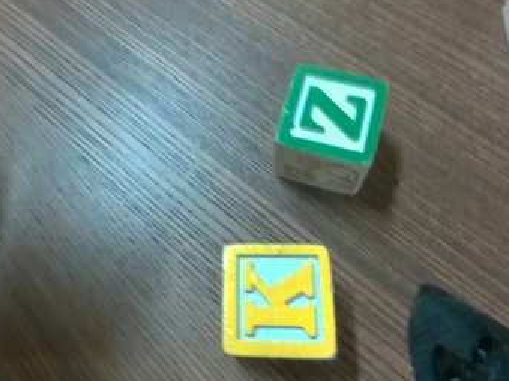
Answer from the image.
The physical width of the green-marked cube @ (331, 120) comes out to 1.2 in.
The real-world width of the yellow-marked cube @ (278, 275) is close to 1.2 in.
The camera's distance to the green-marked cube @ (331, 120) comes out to 6.2 in.
